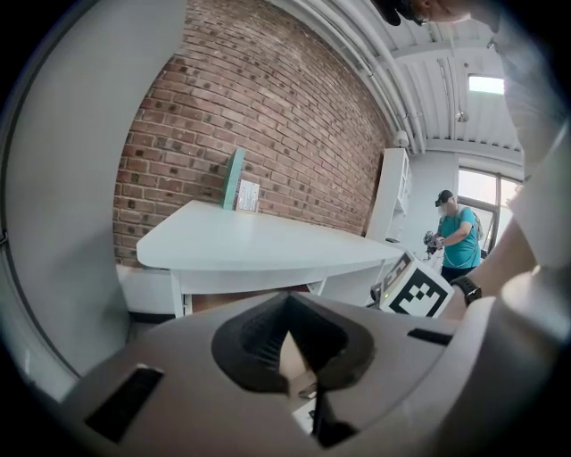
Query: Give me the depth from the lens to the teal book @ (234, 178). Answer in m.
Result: Looks like 0.484 metres.
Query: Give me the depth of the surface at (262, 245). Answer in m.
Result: Looks like 0.194 metres.
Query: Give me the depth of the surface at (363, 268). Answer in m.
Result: Looks like 0.412 metres.
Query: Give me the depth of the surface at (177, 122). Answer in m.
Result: Looks like 0.404 metres.
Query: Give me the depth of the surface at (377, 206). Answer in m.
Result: Looks like 1.401 metres.
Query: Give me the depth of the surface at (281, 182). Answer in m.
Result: Looks like 0.779 metres.
